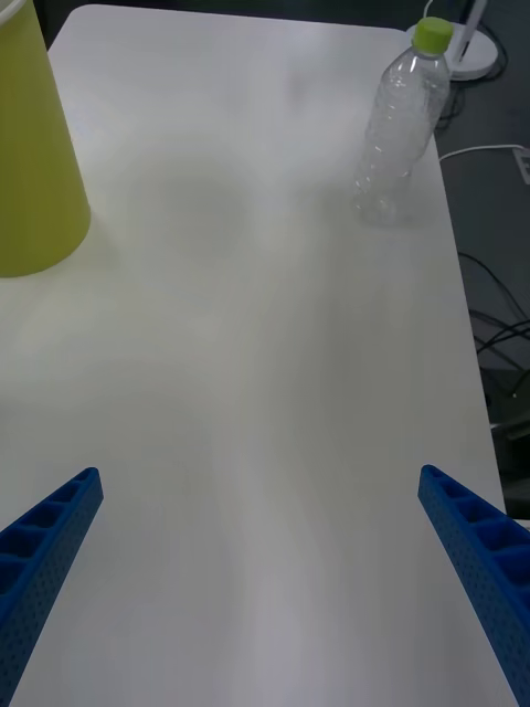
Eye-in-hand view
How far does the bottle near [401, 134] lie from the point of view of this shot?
16.5 in
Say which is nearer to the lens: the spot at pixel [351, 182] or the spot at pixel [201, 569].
The spot at pixel [201, 569]
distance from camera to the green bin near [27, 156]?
14.6 in
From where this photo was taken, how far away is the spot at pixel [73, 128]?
23.7 in
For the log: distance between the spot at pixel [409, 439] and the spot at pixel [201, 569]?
8.2 in
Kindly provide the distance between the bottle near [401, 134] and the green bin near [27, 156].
13.6 in
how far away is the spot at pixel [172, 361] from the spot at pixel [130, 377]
1.7 in
